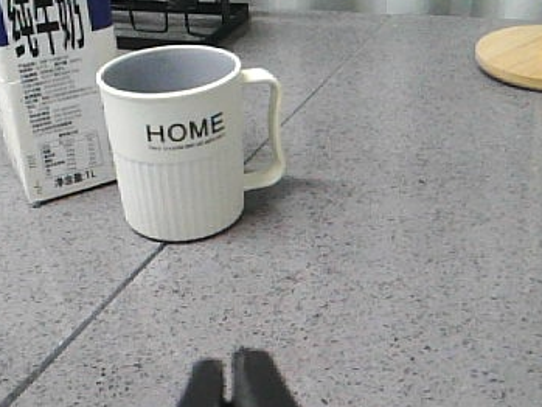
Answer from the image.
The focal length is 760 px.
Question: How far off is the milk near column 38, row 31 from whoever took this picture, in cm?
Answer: The milk near column 38, row 31 sits about 44.5 cm away.

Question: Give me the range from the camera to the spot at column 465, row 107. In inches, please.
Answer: The spot at column 465, row 107 sits about 23.7 in away.

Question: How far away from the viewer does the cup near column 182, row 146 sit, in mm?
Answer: 418 mm.

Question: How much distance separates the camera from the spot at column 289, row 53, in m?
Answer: Roughly 0.738 m.

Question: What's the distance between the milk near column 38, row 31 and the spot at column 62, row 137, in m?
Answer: Roughly 0.070 m in a straight line.

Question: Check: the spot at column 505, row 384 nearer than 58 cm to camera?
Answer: yes

